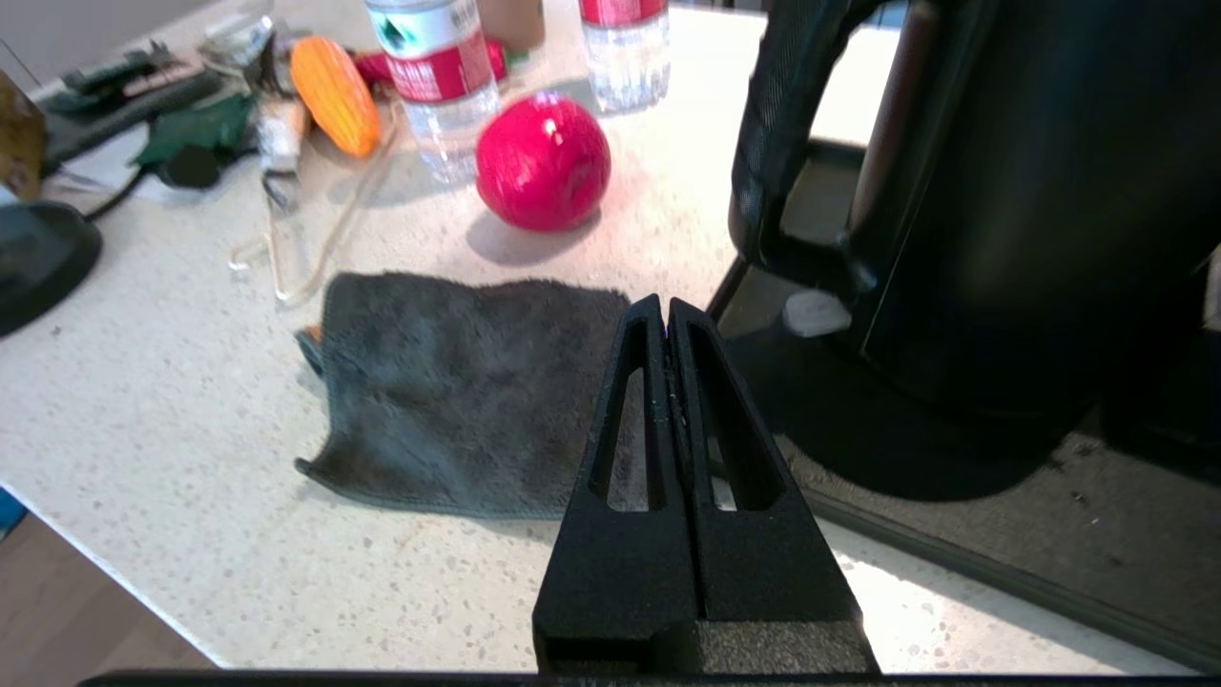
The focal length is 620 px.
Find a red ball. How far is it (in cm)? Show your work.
Position in the image: (545, 151)
Endpoints: (543, 93), (543, 231)
Apparent size = 231 − 93 = 138 px
True size ≈ 8.0 cm
Distance from the camera = focal length × true size / apparent size = 620 × 8.0 / 138 = 35.9 cm
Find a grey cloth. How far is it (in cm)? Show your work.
Position in the image: (460, 365)
Endpoints: (443, 512), (466, 287)
Apparent size = √((466 − 443)² + (512 − 287)²) = 226 px
True size ≈ 10.6 cm
Distance from the camera = focal length × true size / apparent size = 620 × 10.6 / 226 = 29.1 cm
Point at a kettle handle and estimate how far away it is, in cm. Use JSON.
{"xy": [798, 70], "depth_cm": 19.2}
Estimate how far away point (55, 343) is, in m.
0.377
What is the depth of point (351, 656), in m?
0.244
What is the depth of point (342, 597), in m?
0.258
